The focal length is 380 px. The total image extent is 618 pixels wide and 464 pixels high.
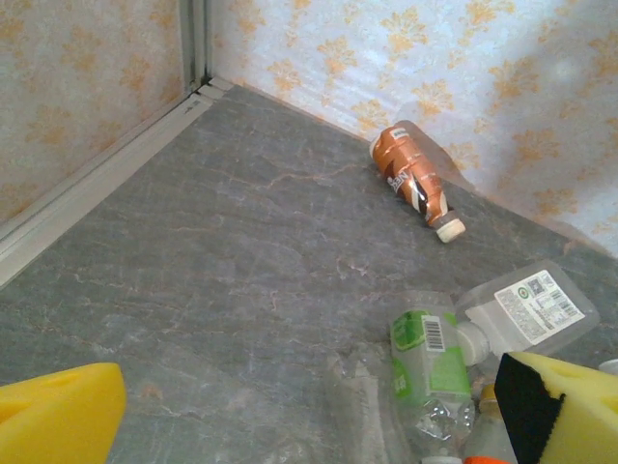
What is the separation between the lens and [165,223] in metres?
0.42

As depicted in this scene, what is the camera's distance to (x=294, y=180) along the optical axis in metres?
0.50

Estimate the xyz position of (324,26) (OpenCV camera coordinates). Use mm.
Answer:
(27, -271, 496)

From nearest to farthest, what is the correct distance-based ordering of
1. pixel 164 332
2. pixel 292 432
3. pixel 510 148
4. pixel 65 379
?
1. pixel 65 379
2. pixel 292 432
3. pixel 164 332
4. pixel 510 148

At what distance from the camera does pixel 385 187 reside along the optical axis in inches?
20.69

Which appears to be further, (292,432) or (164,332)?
(164,332)

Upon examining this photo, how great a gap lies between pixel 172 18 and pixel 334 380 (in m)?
0.52

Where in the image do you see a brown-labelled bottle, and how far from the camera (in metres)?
(413,179), 0.479 metres

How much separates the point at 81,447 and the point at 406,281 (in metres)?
0.40

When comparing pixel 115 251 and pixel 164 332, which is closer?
pixel 164 332

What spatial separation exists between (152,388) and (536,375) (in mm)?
322

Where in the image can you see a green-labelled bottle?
(430, 362)

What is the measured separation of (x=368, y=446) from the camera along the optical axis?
29.1cm

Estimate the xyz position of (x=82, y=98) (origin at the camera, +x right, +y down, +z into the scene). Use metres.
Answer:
(-0.268, -0.163, 0.454)

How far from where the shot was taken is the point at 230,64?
599 millimetres

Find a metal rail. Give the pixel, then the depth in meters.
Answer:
(106, 164), 0.483 meters

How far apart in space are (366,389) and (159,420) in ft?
0.57

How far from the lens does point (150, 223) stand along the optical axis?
1.375 ft

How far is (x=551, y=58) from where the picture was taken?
16.26 inches

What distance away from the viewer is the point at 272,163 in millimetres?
509
